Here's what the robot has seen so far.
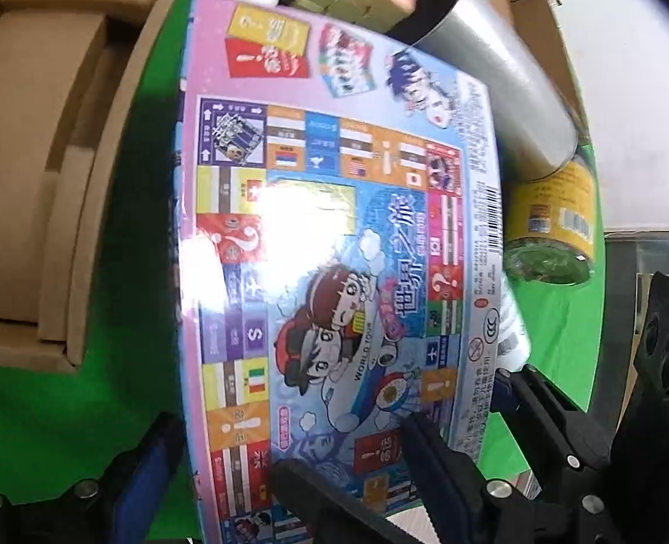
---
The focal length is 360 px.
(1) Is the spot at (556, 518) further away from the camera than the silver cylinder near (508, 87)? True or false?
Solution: false
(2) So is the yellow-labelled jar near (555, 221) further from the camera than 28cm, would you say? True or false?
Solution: false
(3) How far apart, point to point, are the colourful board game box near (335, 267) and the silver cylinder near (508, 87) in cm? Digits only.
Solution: 17.2
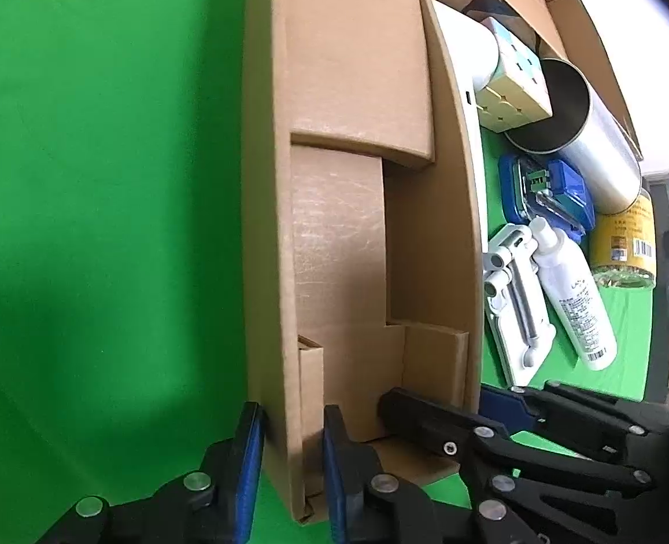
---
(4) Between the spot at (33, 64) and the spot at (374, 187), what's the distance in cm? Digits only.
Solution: 16.7
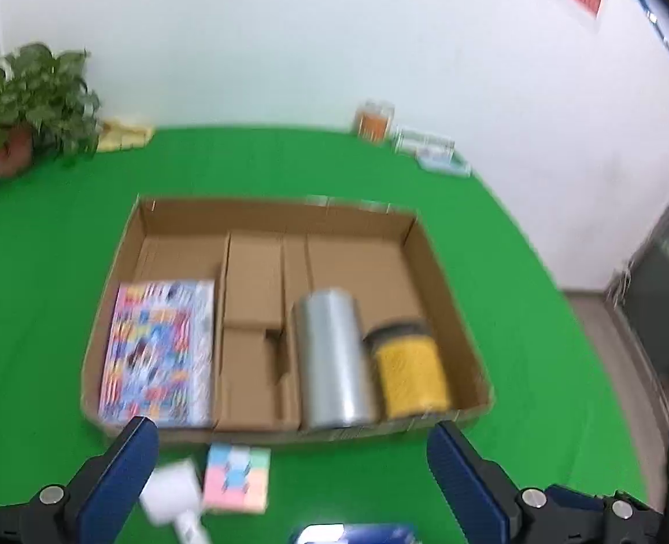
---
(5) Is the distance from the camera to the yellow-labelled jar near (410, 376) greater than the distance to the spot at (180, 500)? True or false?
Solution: true
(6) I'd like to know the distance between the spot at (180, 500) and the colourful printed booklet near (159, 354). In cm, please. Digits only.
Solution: 14.9
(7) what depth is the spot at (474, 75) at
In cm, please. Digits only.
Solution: 84.0
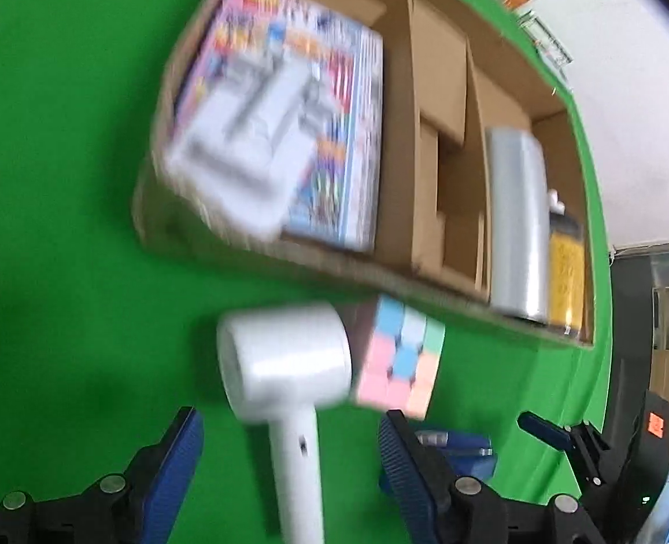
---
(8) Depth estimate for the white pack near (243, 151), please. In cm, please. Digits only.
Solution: 14.9
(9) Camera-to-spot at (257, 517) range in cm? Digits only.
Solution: 17.5
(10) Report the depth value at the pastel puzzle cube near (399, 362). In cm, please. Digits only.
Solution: 17.5
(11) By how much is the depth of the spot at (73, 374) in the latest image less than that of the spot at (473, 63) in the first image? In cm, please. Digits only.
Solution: 2.3
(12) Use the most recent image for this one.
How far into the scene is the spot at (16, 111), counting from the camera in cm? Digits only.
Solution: 13.1
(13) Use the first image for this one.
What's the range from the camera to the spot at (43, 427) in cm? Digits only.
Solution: 9.9
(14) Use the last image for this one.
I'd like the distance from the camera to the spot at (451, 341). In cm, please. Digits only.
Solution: 27.3
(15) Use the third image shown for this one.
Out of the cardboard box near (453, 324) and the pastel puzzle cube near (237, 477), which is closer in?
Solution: pastel puzzle cube
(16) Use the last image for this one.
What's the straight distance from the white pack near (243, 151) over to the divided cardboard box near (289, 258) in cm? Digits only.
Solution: 5.5
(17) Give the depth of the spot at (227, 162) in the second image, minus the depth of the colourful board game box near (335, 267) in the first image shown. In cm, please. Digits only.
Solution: 4.8
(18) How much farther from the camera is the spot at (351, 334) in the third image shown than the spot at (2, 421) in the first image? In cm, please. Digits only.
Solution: 25.6
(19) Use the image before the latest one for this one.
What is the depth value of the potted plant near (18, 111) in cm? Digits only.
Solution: 44.8
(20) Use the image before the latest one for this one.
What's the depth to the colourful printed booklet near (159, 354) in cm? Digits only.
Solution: 31.9
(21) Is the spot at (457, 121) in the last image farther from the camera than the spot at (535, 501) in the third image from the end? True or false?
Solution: true
